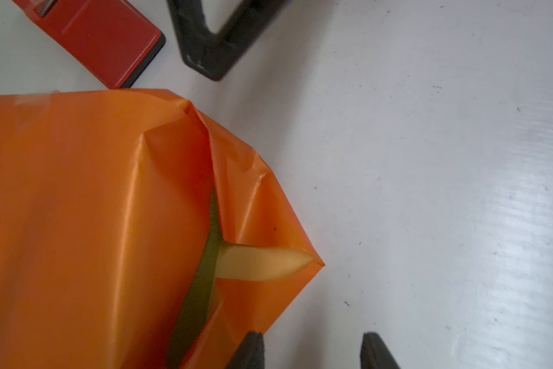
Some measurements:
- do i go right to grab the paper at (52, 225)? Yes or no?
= no
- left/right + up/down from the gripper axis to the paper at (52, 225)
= left: 4.5 in / up: 0.9 in
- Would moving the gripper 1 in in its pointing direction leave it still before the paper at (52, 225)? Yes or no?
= yes
